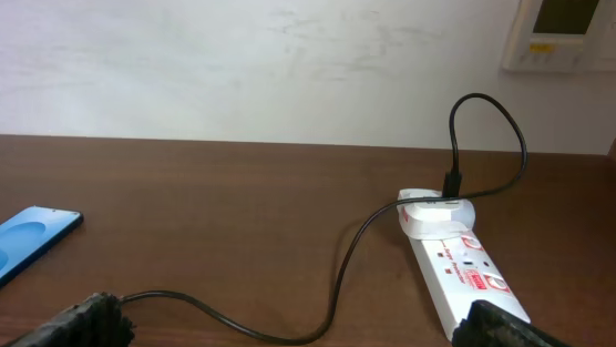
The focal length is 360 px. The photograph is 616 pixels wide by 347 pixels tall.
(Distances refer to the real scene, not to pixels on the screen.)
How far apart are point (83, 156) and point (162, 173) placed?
0.15 meters

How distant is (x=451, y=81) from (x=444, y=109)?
0.151 feet

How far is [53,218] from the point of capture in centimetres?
38.5

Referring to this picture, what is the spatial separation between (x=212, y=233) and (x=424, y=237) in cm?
22.5

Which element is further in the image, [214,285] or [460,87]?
[460,87]

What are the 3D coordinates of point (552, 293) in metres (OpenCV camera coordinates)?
(0.230, 0.113, 0.341)

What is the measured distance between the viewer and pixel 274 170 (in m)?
0.54

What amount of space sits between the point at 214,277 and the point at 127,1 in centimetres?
43.4

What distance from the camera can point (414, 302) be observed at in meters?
0.32

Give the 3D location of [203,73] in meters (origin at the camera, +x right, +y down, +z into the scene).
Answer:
(-0.168, -0.159, 0.572)

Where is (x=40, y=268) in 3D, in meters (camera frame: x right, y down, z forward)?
(-0.256, 0.091, 0.330)

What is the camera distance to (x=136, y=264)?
0.34 meters

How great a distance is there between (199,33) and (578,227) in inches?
22.64

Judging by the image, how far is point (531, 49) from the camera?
0.55 metres

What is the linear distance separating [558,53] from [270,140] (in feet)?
1.53

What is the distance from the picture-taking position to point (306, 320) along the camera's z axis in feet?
0.97

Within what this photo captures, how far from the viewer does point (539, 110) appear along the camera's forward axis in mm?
613

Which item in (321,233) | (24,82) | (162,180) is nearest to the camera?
(321,233)

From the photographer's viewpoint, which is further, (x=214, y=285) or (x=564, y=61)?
(x=564, y=61)

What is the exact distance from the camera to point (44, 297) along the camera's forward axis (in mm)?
299

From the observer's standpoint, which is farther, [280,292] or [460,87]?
[460,87]

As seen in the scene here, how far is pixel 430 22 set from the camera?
54.5cm

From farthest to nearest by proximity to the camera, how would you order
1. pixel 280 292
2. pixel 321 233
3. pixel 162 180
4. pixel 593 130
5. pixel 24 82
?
1. pixel 593 130
2. pixel 24 82
3. pixel 162 180
4. pixel 321 233
5. pixel 280 292
